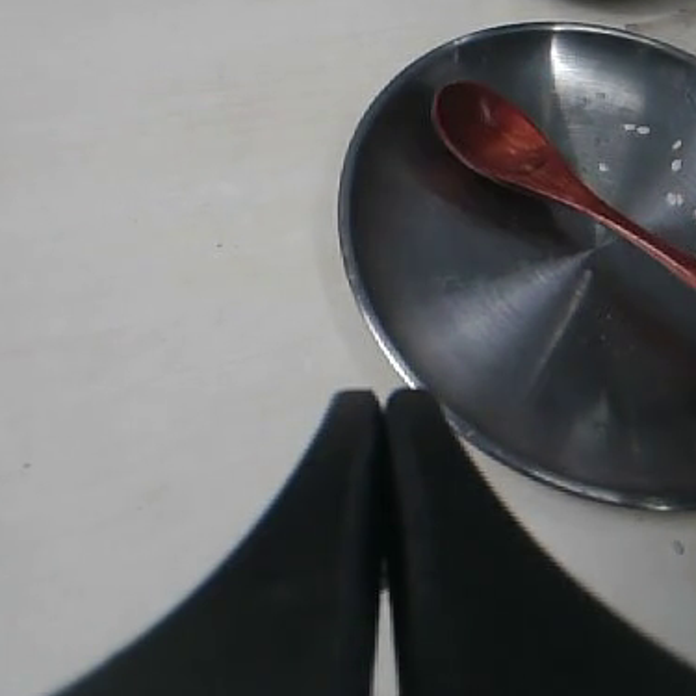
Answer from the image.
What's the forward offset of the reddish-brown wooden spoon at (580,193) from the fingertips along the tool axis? The reddish-brown wooden spoon at (580,193) is 23 cm ahead.
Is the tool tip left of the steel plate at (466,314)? Yes
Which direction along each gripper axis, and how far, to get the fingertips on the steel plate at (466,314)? In the end effector's own frame, reaching the steel plate at (466,314) takes a move of 3 cm right, 7 cm down and 19 cm forward.
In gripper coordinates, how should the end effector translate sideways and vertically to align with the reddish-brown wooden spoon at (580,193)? The alignment correction needed for the reddish-brown wooden spoon at (580,193) in the tool frame is 8 cm right and 4 cm down.
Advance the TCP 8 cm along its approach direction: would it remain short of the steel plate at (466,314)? Yes
